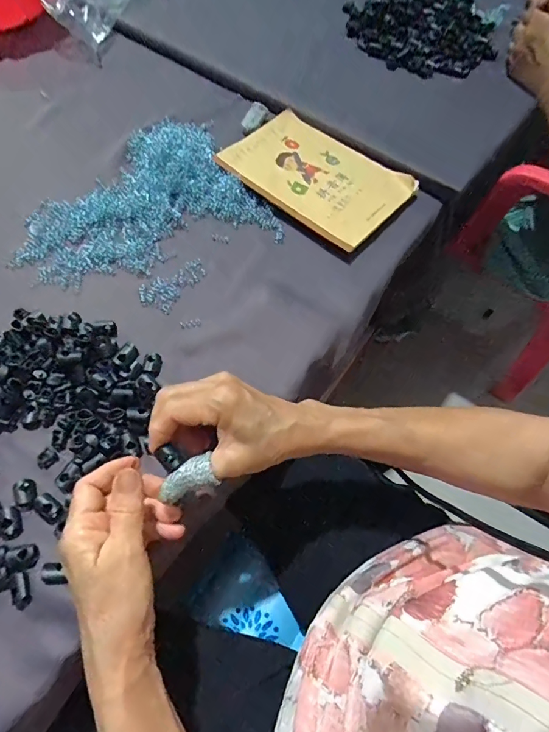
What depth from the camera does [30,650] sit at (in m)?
0.287

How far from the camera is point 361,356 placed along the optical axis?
1.017 m

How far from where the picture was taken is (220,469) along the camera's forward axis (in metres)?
0.294

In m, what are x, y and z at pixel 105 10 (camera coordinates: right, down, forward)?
(-0.260, -0.549, 0.643)

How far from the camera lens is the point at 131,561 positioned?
0.839 ft

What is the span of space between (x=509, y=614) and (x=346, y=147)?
51.0 centimetres

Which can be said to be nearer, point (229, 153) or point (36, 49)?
point (229, 153)

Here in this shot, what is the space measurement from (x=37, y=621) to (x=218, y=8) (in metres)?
1.105

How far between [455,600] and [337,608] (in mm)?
95

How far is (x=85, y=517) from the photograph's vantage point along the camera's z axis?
0.897ft

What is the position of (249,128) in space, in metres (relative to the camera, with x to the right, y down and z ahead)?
(-0.034, -0.317, 0.559)

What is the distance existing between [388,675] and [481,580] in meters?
0.082

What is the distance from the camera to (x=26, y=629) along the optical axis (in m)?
0.290

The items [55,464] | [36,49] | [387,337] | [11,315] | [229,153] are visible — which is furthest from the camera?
[387,337]

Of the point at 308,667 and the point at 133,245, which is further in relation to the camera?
the point at 133,245

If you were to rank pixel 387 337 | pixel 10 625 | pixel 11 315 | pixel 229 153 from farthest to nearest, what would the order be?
pixel 387 337 → pixel 229 153 → pixel 11 315 → pixel 10 625

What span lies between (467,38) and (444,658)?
0.799 metres

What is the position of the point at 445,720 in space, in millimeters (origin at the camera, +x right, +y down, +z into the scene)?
(89, 185, 218)

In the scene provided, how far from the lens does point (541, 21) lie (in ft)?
1.832

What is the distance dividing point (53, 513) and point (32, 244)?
0.286m

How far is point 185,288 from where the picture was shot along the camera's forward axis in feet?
1.422

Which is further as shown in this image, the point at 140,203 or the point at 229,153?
the point at 229,153

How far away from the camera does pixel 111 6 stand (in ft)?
2.123
